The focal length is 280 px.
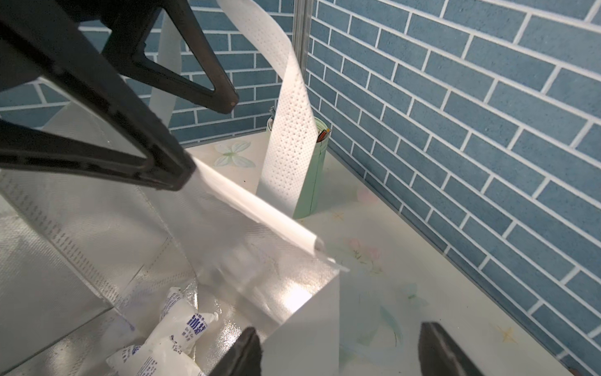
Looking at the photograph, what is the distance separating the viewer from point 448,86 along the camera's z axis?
1.452 feet

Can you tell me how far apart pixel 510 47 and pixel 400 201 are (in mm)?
341

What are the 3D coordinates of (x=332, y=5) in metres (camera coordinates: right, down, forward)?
(0.079, -0.399, 0.628)

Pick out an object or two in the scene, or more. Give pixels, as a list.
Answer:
- green pencil holder (314,170)

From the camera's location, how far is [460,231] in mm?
496

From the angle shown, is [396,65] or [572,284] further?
[396,65]

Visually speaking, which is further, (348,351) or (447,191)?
(447,191)

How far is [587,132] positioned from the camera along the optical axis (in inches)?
11.94

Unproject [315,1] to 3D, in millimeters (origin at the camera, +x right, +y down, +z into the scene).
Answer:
(41, -436, 679)

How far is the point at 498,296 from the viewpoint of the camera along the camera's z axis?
18.23 inches

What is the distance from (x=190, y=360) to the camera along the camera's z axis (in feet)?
1.054

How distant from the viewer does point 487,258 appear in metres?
0.462

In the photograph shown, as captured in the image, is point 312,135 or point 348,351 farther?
point 348,351

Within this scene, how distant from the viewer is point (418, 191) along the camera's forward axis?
556mm

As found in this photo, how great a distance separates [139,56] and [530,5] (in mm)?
447

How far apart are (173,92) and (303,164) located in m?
0.094

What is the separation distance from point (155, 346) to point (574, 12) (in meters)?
0.600

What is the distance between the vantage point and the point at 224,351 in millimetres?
356
